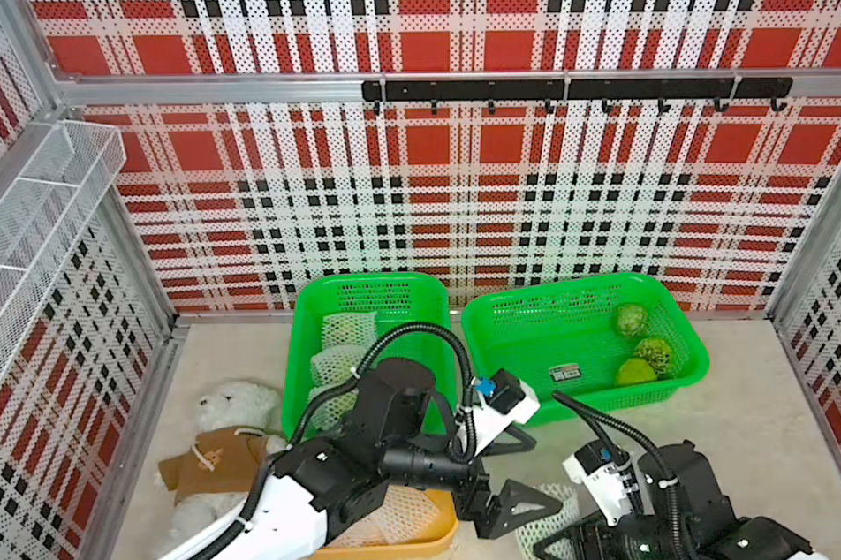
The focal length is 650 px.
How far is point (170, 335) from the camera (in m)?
1.25
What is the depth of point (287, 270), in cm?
121.1
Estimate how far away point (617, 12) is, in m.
0.86
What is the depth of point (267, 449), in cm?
93.4
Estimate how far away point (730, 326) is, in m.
1.25
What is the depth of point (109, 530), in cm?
97.8
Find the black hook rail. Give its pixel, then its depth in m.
(549, 91), 0.900 m
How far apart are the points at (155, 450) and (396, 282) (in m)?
0.50
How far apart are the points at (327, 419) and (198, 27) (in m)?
0.60
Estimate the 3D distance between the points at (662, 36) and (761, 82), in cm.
15.5
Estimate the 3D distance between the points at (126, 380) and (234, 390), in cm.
25.6
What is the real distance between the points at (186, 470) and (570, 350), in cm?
65.2
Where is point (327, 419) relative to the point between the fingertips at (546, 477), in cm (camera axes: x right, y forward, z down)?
-22.0, -7.6, -6.7
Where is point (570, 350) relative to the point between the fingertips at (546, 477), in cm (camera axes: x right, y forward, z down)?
11.0, 44.3, -15.4
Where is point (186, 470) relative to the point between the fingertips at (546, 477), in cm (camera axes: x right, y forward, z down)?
-48.8, 25.9, 3.0
